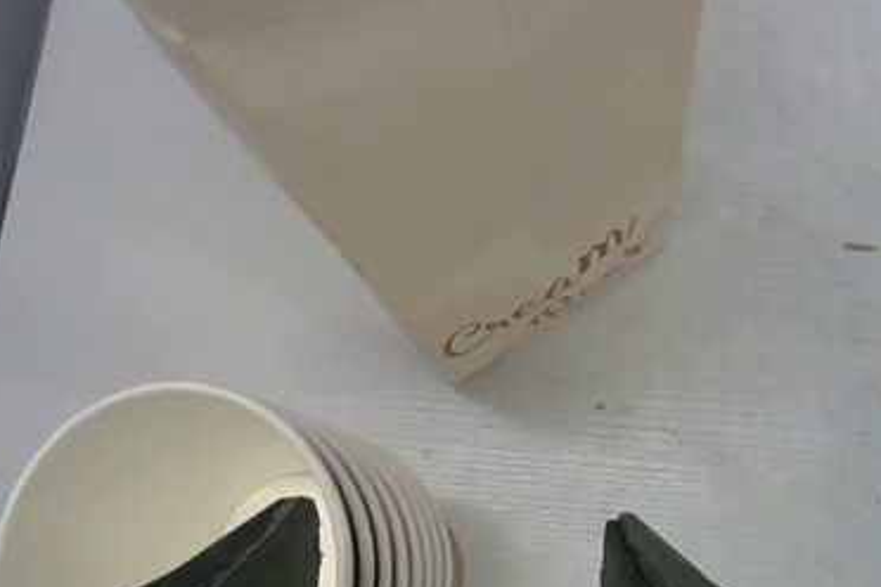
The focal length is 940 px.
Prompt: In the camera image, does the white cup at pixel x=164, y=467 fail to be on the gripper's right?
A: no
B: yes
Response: B: yes

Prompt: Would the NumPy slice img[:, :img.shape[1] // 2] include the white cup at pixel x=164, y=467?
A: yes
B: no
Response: A: yes

